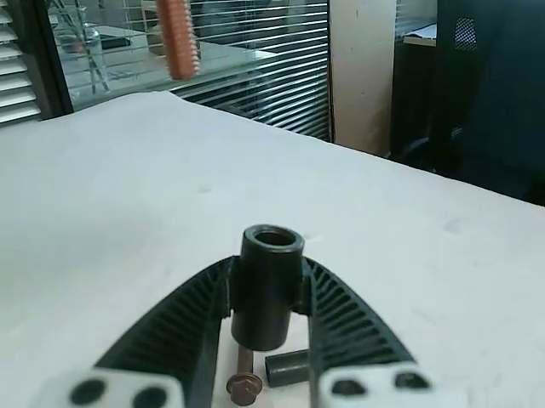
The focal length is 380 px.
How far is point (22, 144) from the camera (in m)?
0.58
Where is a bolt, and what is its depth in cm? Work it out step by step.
Pixel: (244, 386)
Edge pixels: (234, 374), (262, 382)
Apparent span = √((262 - 234)² + (382 - 374)²) = 29 px
Actual span ≈ 1.7 cm
Distance = focal length · actual span / apparent span = 380 · 1.7 / 29 = 22.3 cm
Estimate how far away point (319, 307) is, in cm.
10.9
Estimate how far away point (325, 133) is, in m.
1.69
